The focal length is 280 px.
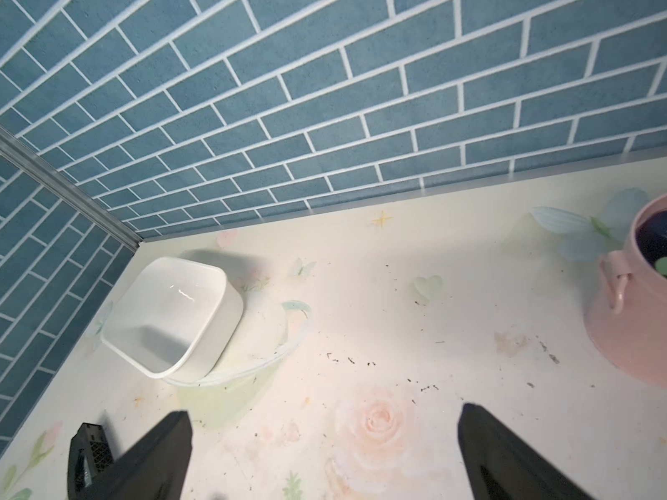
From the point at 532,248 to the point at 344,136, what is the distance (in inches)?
11.56

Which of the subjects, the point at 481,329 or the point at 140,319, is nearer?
the point at 481,329

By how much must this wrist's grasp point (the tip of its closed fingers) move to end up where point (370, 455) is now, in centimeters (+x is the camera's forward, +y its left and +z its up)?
(18.5, -4.1, -13.9)

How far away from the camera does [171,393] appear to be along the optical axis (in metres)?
0.41

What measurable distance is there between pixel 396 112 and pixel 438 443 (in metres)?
0.38

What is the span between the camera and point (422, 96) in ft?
1.26

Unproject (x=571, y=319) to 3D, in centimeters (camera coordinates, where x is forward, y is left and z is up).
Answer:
(29.2, -23.5, -6.5)

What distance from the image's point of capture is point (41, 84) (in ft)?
1.50

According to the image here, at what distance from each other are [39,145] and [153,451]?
805mm

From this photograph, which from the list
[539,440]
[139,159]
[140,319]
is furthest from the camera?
[139,159]

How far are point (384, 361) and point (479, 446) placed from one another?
257 millimetres

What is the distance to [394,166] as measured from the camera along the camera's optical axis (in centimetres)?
47.6

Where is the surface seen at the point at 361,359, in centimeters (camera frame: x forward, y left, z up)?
(34.0, -3.3, -12.4)

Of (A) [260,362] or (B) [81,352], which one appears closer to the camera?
(A) [260,362]

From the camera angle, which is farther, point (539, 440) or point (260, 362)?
point (260, 362)

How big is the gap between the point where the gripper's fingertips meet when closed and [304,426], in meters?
0.26

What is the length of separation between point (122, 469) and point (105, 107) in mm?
605

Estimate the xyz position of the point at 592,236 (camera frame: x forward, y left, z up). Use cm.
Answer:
(33.5, -29.0, 1.4)

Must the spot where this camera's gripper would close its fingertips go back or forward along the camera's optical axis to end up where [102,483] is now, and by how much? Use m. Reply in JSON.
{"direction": "back", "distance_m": 0.035}

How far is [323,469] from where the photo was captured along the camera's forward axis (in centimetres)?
28.4

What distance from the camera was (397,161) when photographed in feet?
1.53

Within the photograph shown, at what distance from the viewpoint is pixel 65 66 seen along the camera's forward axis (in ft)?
1.39

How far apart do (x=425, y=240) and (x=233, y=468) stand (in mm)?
366

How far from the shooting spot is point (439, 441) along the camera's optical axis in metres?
0.27

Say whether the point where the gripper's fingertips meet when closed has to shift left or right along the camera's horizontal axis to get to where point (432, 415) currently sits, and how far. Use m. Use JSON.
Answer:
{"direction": "right", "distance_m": 0.102}

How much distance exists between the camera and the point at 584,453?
9.19 inches

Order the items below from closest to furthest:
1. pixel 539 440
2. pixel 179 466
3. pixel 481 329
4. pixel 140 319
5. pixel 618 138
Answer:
pixel 179 466
pixel 539 440
pixel 481 329
pixel 618 138
pixel 140 319
